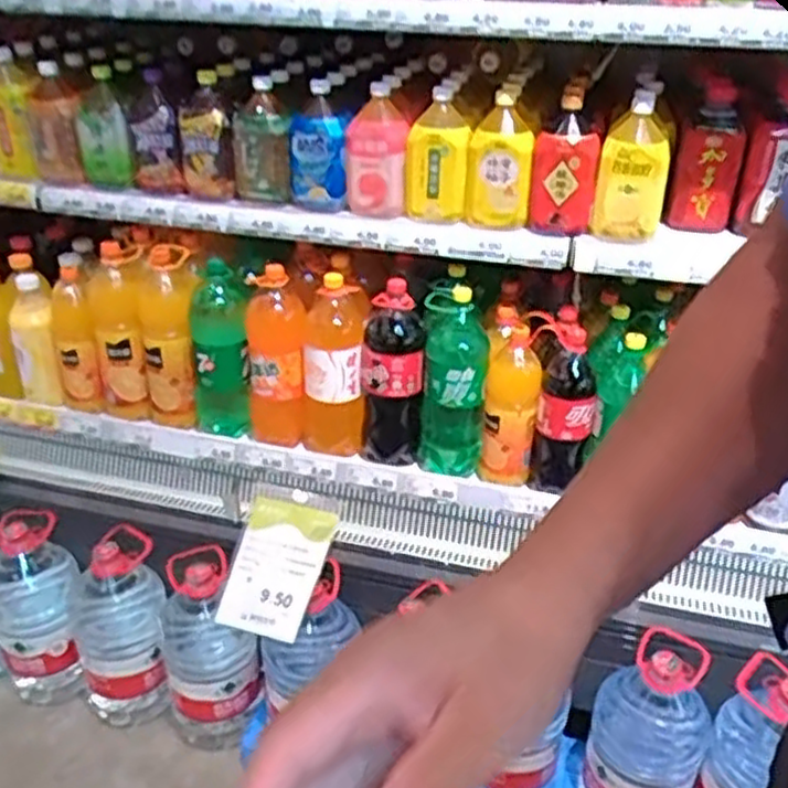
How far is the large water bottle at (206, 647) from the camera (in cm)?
135.6
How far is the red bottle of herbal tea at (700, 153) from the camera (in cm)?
120.9
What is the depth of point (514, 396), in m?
1.271
